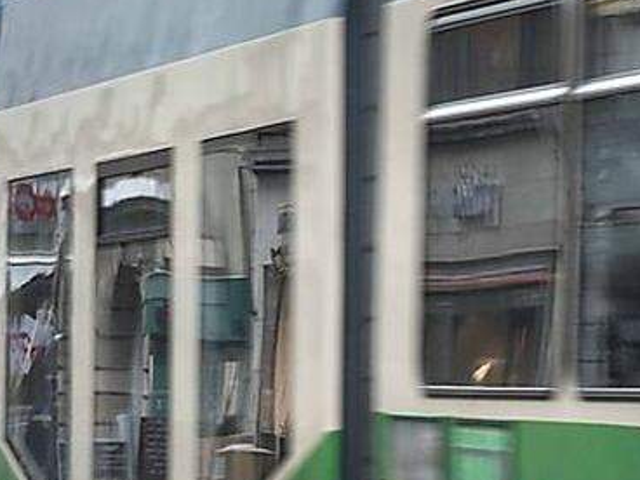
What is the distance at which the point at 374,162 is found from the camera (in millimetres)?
9497

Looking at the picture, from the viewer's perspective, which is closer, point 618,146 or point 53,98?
point 618,146

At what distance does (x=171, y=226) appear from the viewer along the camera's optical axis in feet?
36.7

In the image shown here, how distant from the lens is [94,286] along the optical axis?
39.4 feet

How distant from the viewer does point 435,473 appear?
29.4 feet

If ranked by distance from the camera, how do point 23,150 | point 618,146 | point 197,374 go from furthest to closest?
point 23,150
point 197,374
point 618,146

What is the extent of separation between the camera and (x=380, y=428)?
9.37 m

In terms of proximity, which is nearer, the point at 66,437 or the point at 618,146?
the point at 618,146

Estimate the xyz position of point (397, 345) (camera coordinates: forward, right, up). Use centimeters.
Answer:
(928, 20, -27)

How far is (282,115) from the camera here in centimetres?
1013

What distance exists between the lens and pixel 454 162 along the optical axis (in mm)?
8963

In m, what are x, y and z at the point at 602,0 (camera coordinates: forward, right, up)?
(8.21, 0.64, 0.54)

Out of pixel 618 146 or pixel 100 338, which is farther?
pixel 100 338

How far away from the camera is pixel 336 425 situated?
963cm

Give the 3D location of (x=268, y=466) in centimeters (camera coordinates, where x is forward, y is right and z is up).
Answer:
(1013, -14, -63)

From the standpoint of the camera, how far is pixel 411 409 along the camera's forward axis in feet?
30.0

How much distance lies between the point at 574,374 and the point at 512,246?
1.66 feet

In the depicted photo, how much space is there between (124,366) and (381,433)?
2432 millimetres

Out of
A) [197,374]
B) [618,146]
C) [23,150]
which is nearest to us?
[618,146]

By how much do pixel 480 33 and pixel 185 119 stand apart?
93.1 inches

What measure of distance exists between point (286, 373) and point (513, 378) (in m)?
1.54

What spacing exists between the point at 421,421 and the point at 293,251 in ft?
3.42

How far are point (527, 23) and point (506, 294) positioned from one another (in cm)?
65
